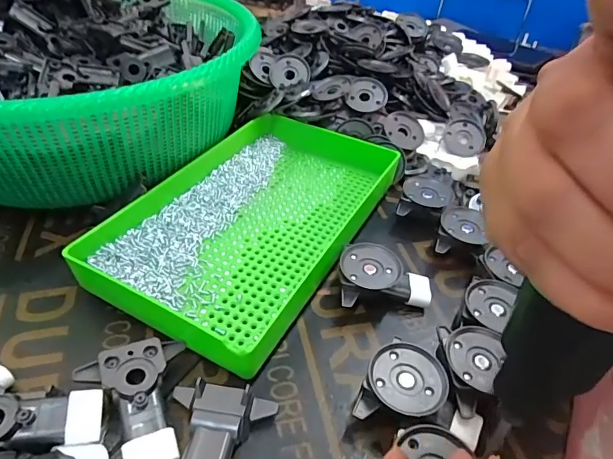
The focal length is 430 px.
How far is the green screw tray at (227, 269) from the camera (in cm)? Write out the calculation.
Edge pixels: (302, 122), (155, 329)
Physical span ≈ 20.9 cm
Span in the image = √((302 − 155)² + (329 − 122)²) = 254 px
Depth = focal length × physical span / span in the image = 430 × 20.9 / 254 = 35.4 cm
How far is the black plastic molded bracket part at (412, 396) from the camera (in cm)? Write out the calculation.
Edge pixels: (410, 342), (410, 458)
Physical span ≈ 6.6 cm
Span in the image = 458 − 342 = 116 px
Depth = focal length × physical span / span in the image = 430 × 6.6 / 116 = 24.5 cm
